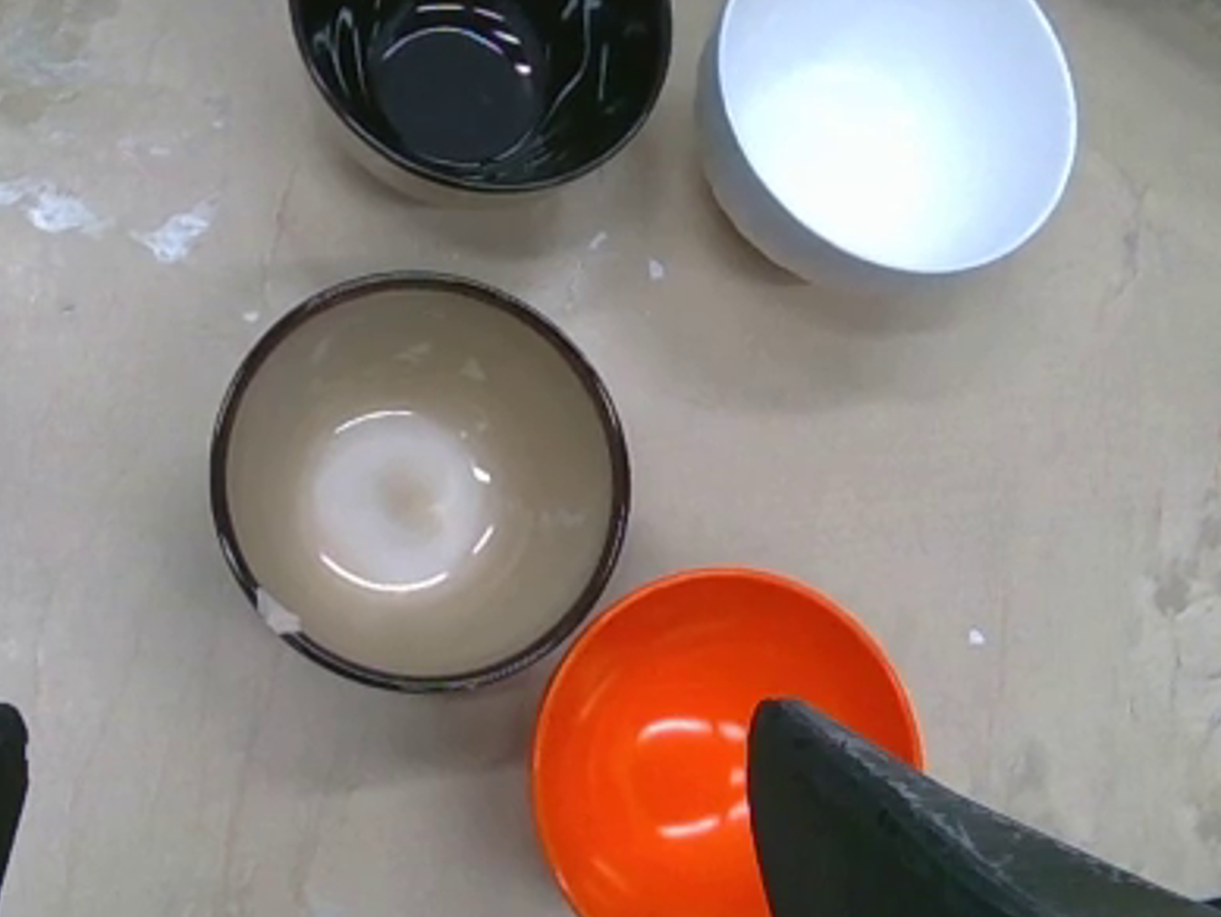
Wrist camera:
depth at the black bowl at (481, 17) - 15.5 in
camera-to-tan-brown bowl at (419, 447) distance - 14.6 in
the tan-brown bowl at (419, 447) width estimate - 4.4 in
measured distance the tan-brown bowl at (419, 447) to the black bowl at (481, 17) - 5.7 in
